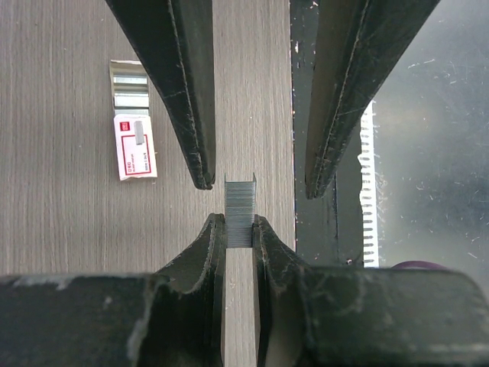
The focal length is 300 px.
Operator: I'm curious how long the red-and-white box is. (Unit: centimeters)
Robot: Roughly 6.8cm at its longest.
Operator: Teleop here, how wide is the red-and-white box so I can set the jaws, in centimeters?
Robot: About 3.7cm, judging by the image.
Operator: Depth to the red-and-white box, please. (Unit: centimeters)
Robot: 32.2cm from the camera.
